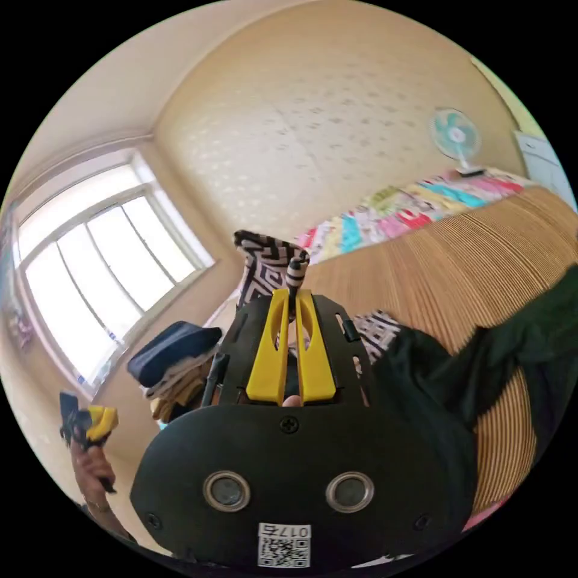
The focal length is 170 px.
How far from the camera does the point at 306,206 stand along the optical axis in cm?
183.9

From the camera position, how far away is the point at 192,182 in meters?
2.020

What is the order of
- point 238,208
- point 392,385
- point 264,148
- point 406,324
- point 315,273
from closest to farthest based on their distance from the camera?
point 392,385
point 406,324
point 315,273
point 264,148
point 238,208

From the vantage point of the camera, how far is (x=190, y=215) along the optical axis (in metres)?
2.087

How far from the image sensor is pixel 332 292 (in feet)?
2.581

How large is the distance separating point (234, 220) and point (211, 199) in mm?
509

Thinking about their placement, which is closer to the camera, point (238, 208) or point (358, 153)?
point (358, 153)

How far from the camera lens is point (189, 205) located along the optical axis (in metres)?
2.090

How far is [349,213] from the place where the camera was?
1639mm

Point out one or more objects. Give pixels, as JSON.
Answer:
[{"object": "small teal fan", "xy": [456, 137]}, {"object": "cream wall", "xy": [325, 126]}, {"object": "large window", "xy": [90, 265]}]

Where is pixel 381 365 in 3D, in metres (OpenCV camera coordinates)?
(0.232, 0.174, 0.367)

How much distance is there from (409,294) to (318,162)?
1.723 m

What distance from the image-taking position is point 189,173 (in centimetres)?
191.6

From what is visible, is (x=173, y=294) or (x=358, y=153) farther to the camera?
(x=173, y=294)

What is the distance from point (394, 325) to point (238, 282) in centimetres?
231.3

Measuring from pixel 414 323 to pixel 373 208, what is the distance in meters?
1.371

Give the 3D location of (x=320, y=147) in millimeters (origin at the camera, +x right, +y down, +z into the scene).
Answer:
(333, -1553, 1349)

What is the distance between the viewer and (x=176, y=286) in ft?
6.345
